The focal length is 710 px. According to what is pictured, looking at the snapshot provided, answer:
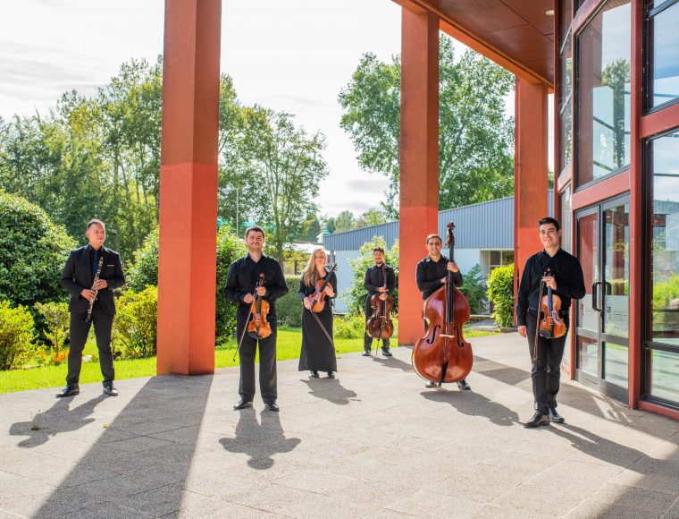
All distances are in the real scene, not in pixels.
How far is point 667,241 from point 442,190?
3339cm

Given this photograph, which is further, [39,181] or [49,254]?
[39,181]

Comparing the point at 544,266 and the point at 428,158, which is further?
the point at 428,158

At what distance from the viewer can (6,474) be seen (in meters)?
4.34

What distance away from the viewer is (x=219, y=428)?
5.83 m

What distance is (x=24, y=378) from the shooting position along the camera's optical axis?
826 cm

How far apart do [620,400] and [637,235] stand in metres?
1.83

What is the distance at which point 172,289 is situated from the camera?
8.92 m

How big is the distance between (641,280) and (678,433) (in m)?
1.56

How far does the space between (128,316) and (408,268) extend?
5166mm

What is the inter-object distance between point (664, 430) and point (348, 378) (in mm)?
3900

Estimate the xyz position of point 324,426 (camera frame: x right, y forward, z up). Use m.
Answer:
(-0.12, 6.00, -1.41)

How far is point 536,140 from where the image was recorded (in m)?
18.1

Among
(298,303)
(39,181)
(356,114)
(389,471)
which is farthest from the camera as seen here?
(356,114)

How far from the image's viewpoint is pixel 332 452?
16.7 ft

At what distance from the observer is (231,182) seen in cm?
4088

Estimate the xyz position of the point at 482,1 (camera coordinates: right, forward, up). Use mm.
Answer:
(2559, 12680, 4600)

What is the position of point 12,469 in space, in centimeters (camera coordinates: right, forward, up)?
(-205, 446, -132)

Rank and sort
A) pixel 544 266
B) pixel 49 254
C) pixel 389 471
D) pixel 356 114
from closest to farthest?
pixel 389 471 < pixel 544 266 < pixel 49 254 < pixel 356 114

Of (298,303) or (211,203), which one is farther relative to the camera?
(298,303)

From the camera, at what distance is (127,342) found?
1123cm

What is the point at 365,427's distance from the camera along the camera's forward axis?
5.98 meters

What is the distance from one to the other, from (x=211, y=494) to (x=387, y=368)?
6.00 meters
